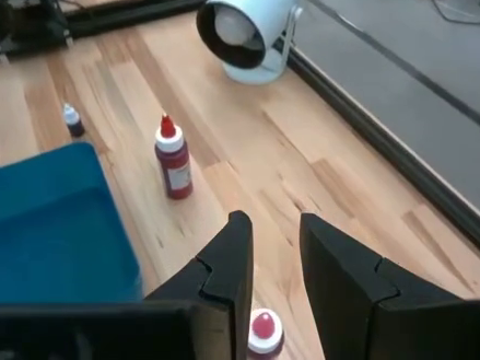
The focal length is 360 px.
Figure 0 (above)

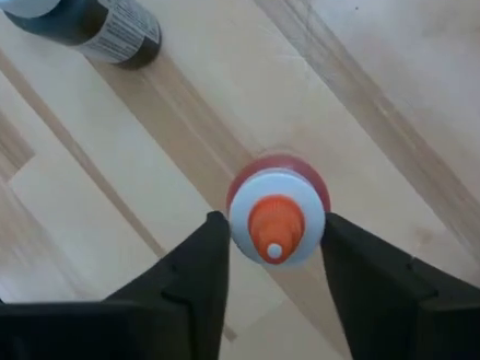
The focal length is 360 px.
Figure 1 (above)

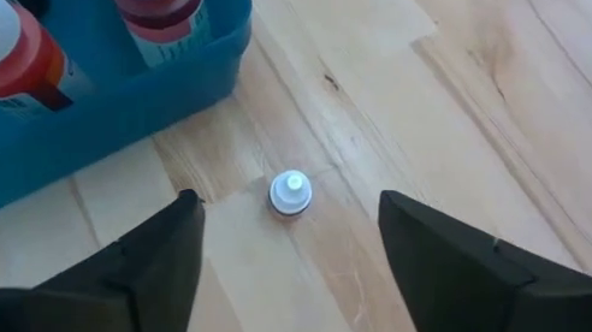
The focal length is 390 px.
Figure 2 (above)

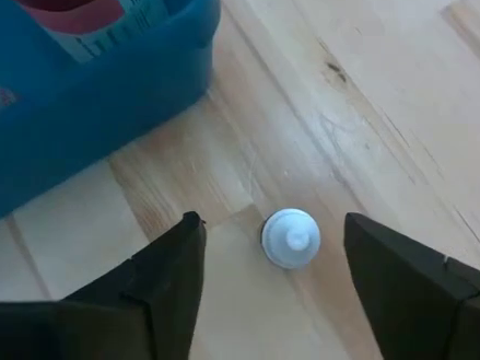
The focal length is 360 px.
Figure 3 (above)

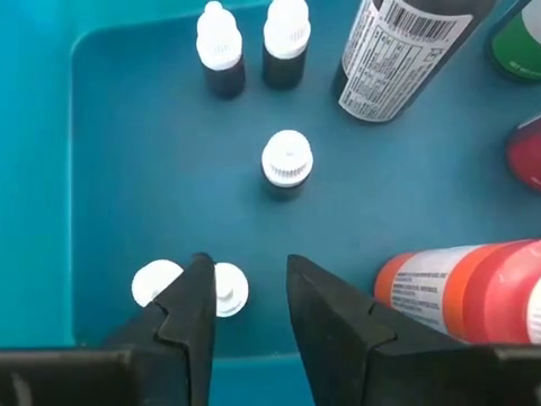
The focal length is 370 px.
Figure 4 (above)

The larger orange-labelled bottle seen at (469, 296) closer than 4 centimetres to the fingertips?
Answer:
No.
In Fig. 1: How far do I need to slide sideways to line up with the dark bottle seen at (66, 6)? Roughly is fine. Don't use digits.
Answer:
Left seven centimetres.
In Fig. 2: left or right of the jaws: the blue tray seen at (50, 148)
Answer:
Left.
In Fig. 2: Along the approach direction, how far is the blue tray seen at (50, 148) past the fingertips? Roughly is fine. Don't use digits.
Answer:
Five centimetres.
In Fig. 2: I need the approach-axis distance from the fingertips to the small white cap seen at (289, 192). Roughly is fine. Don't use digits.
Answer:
Five centimetres.
